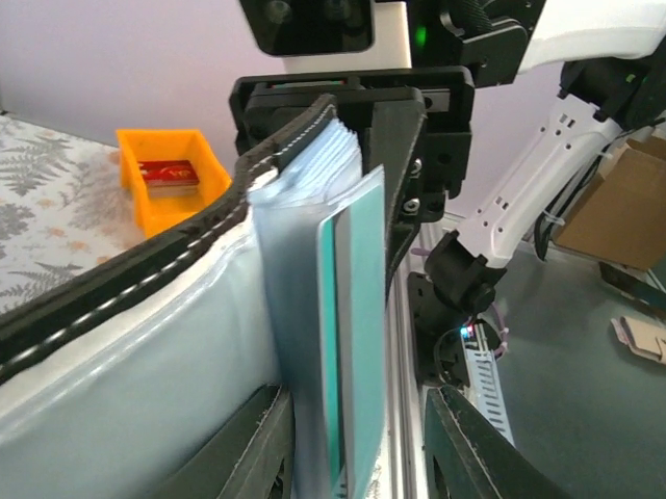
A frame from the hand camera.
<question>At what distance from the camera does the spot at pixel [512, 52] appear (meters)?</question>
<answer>~0.256 meters</answer>
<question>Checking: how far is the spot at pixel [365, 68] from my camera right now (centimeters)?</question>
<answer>~18.5 centimeters</answer>
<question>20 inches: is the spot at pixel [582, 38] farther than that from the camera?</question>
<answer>No</answer>
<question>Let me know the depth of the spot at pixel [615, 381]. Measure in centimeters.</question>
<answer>~64.4 centimeters</answer>
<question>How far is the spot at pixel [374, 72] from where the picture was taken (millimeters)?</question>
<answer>~184 millimeters</answer>
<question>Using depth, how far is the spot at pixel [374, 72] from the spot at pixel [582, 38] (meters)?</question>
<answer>~0.222 meters</answer>
